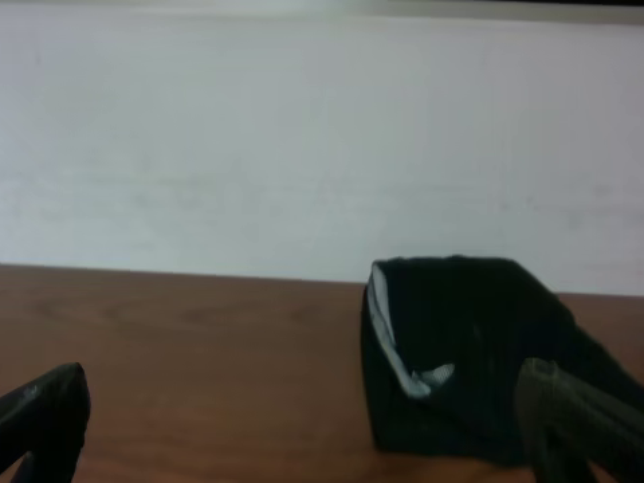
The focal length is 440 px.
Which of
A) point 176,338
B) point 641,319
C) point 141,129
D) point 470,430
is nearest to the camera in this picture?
point 470,430

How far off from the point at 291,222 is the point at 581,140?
390 mm

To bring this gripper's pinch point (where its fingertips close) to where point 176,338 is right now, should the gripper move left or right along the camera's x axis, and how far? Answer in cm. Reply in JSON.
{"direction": "left", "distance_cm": 16.5}

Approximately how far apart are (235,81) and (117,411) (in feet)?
1.28

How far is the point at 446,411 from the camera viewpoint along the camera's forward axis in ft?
1.24

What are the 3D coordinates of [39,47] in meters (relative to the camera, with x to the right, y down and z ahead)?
(-0.346, -0.237, 0.508)

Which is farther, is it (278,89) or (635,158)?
(635,158)

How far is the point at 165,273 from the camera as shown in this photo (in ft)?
2.09

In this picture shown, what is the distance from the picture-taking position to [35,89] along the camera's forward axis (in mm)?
527

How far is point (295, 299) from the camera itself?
0.60 m

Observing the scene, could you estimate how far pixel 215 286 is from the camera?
24.04 inches

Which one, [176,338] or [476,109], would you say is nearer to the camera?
[176,338]

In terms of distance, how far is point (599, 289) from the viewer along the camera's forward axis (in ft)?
2.18

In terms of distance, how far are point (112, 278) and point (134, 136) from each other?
207 millimetres

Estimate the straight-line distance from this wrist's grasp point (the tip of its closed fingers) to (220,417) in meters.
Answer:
0.35

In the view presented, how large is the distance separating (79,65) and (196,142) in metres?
0.17

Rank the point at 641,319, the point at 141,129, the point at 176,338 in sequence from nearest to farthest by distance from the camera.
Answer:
1. the point at 176,338
2. the point at 141,129
3. the point at 641,319

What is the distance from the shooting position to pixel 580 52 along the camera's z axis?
53.2 cm

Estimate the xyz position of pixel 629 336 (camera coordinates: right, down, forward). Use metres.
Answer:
(0.393, 0.121, 0.575)

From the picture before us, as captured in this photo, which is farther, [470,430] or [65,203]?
[65,203]

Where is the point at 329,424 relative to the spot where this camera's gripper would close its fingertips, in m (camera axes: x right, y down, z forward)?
(0.012, 0.136, 0.310)

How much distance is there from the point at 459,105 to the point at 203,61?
1.054ft

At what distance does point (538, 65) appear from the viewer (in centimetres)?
53.6

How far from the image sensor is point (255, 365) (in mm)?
469

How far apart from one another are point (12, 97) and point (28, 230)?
0.612ft

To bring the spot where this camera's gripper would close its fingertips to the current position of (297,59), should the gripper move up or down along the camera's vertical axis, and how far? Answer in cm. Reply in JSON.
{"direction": "up", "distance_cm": 25.5}

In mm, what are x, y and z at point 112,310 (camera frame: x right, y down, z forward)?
(-269, 89, 542)
